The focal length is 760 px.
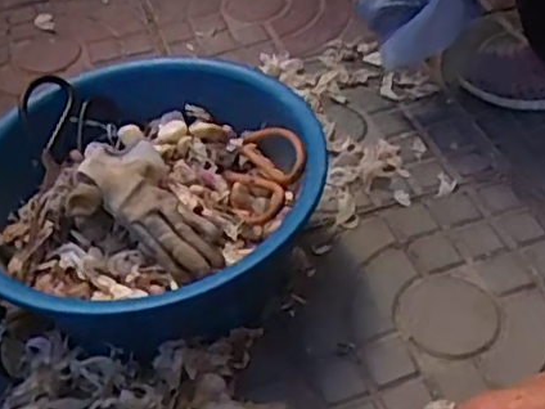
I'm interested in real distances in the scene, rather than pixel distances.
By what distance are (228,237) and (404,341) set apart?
0.188 metres

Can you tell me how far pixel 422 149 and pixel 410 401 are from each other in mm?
310

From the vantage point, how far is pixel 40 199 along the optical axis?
711 mm

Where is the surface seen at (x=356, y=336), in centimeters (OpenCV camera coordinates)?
(7.8, 12.2, 69.7)

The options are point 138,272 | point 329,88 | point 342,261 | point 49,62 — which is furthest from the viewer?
point 49,62

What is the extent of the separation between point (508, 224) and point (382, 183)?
140mm

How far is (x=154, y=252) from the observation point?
0.649 m

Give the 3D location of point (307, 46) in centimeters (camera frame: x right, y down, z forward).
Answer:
(4.6, -20.4, 98.5)

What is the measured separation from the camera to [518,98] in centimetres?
85.7

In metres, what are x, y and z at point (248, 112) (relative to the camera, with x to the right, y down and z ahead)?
(-0.024, -0.094, 0.782)

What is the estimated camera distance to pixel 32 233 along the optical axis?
0.702 m

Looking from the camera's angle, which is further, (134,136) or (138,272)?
(134,136)

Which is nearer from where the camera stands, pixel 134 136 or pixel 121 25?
pixel 134 136

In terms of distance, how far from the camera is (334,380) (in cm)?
67.4

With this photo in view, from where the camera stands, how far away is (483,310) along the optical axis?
2.282 ft

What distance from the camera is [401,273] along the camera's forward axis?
73.8cm

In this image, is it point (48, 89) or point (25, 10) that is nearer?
point (48, 89)

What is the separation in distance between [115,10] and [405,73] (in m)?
0.444

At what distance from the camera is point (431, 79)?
2.998 ft

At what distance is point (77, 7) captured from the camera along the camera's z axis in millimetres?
1108

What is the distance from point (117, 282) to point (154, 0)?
1.996ft

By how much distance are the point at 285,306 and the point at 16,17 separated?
2.192 ft

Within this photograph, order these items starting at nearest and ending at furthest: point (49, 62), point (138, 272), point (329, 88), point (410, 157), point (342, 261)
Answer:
point (138, 272)
point (342, 261)
point (410, 157)
point (329, 88)
point (49, 62)
